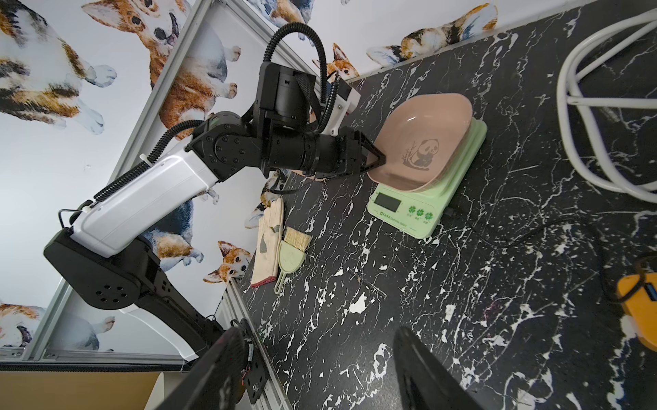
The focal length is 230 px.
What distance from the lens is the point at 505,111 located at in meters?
0.328

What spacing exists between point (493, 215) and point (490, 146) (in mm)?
99

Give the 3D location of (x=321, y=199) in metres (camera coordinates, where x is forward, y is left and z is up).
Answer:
(0.595, -0.006, 0.022)

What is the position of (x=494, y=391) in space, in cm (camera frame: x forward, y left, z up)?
(23.5, -18.1, -17.5)

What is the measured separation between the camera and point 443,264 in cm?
31.6

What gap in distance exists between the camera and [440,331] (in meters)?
0.290

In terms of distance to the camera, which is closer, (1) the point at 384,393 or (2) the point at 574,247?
(2) the point at 574,247

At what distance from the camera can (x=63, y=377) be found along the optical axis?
30.60 inches

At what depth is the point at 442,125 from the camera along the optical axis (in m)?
0.340

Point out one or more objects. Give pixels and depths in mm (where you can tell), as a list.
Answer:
- small green brush (292, 249): 597 mm
- thin black cord (530, 234)

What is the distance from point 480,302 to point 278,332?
42.1cm

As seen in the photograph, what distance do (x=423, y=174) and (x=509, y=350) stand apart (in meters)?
0.217

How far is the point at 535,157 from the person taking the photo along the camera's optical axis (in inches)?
11.12

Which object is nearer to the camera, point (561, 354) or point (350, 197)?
point (561, 354)

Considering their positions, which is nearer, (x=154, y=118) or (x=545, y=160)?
(x=545, y=160)

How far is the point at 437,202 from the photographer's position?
0.332m

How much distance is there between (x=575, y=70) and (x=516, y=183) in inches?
5.22

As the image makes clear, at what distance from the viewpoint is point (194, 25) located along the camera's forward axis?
2.037 ft
